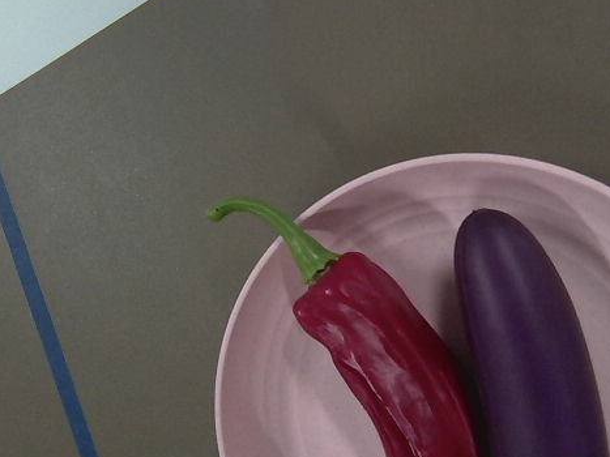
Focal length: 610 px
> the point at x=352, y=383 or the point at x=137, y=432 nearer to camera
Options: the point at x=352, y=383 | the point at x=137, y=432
the point at x=352, y=383
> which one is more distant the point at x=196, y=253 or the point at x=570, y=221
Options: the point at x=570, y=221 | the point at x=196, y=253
the point at x=196, y=253
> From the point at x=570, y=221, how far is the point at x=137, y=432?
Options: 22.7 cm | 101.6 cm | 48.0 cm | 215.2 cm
22.7 cm
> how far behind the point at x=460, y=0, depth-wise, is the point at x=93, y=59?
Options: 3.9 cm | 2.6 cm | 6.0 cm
6.0 cm
